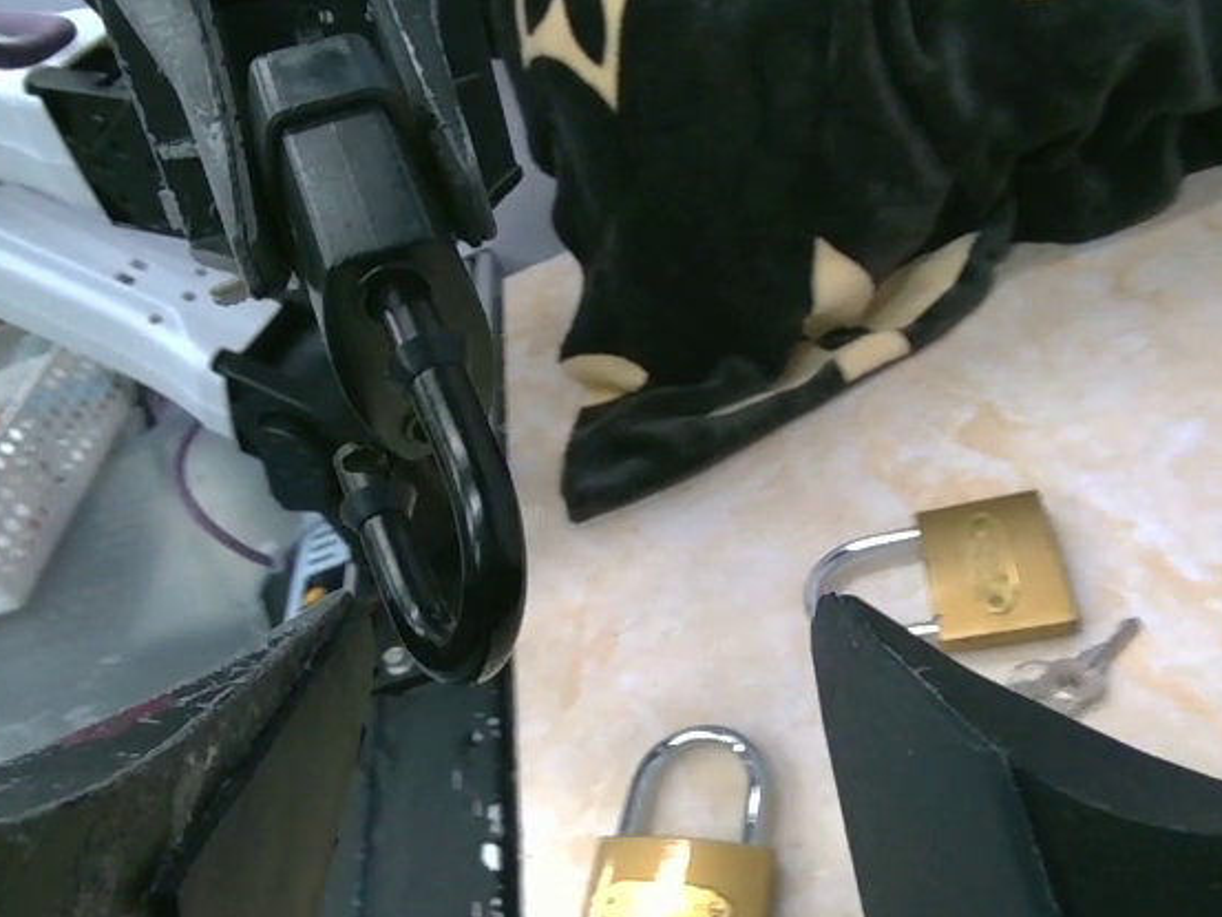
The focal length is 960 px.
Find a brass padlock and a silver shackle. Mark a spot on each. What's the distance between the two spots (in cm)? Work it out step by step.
Brass padlock: at (681, 893), depth ~ 32.5 cm
Silver shackle: at (706, 734), depth ~ 37.9 cm
Difference in the image plane ~ 4.2 cm
Depth difference = 37.9 - 32.5 = 5.4 cm
Total distance = sqrt(difference in the image plane**2 + depth difference**2) = sqrt(4.2**2 + 5.4**2) = 6.8 cm
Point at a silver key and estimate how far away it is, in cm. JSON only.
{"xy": [1064, 683], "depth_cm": 34.1}
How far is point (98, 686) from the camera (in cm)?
54.9
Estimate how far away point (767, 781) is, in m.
0.358
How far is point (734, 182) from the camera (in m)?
0.464
